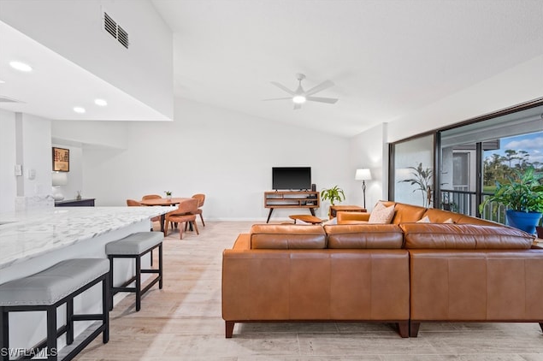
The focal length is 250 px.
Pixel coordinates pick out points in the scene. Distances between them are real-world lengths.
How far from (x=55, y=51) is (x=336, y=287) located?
2.44m

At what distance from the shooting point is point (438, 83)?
319 centimetres

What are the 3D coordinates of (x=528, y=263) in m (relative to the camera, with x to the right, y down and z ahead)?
(1.87, 0.60, 1.85)

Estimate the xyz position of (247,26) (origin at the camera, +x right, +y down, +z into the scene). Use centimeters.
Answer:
(-26, -169, 277)

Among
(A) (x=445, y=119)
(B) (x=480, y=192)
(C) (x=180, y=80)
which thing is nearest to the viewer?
(A) (x=445, y=119)

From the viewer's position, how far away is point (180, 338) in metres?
1.97

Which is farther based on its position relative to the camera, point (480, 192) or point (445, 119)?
point (480, 192)

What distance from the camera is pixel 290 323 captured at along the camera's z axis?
2.14 m

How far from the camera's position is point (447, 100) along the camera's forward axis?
139 inches

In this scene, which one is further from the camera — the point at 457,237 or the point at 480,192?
the point at 480,192

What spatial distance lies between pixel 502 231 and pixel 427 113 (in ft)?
8.49

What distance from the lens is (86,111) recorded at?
294 centimetres

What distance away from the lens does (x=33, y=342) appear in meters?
1.61

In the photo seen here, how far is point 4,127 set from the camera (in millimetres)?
2833

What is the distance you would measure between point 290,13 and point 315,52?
0.69 meters

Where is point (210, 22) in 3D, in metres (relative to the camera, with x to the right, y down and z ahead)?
(-0.70, -1.81, 2.91)

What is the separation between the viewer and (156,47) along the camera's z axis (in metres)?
2.98

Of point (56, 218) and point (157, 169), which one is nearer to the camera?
point (56, 218)

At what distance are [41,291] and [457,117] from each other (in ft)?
14.5

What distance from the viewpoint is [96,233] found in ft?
5.52

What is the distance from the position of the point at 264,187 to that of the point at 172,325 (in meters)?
5.28

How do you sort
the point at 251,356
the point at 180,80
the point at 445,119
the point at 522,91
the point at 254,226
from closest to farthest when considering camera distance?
1. the point at 251,356
2. the point at 254,226
3. the point at 522,91
4. the point at 445,119
5. the point at 180,80

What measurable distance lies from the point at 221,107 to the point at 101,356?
6315 mm
